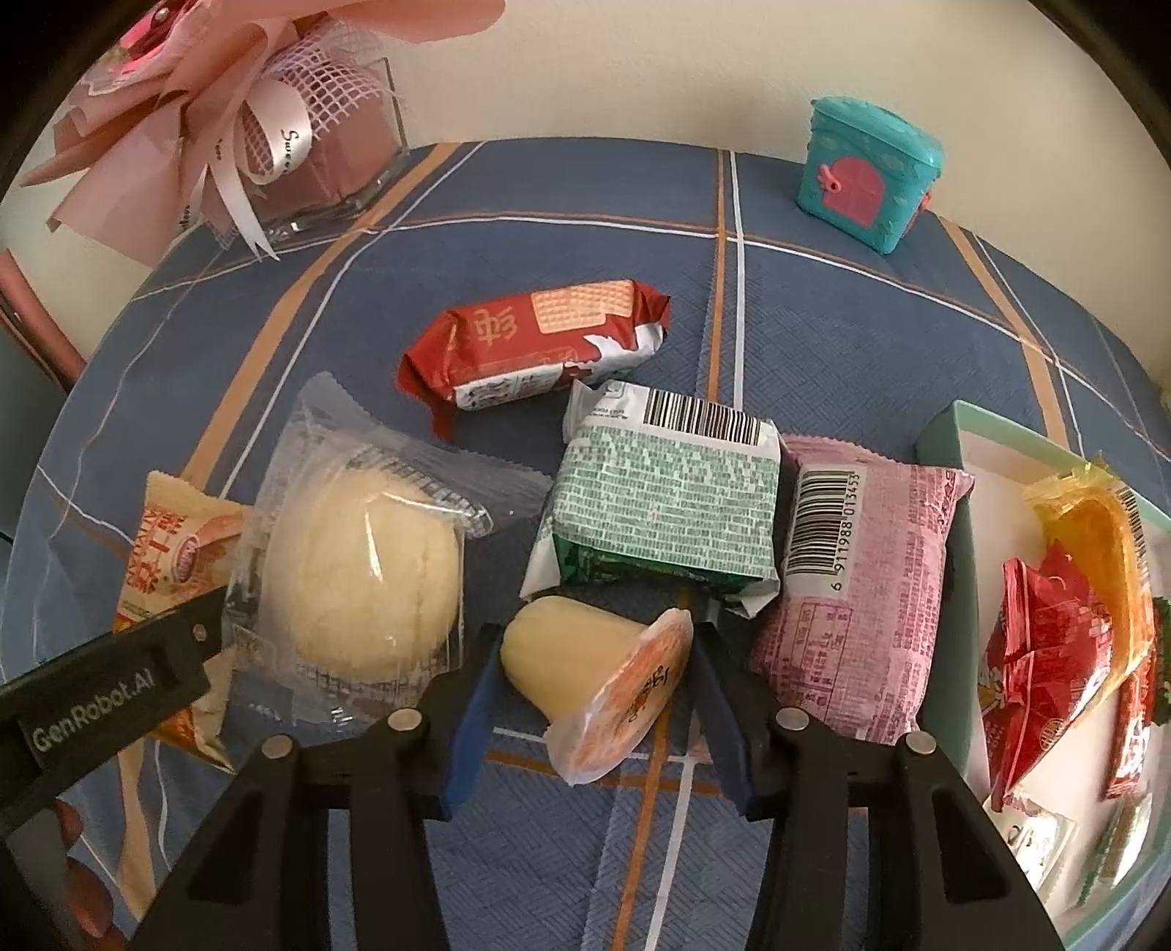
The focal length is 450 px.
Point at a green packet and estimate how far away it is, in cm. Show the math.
Pixel: (658, 504)
Endpoints: (555, 478), (776, 496)
Apparent span = sqrt((776 - 555)^2 + (496 - 478)^2) = 222 px
True span ≈ 5.7 cm
Distance from the camera = focal length * true span / apparent span = 450 * 5.7 / 222 = 11.6 cm
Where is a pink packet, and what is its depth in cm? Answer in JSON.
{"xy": [863, 586], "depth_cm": 8.7}
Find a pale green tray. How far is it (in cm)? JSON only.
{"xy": [943, 453], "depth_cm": 11.9}
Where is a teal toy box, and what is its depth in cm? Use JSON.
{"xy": [863, 175], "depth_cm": 16.2}
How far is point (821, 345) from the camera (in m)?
0.157
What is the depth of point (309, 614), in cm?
8.5
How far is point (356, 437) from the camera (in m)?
0.103
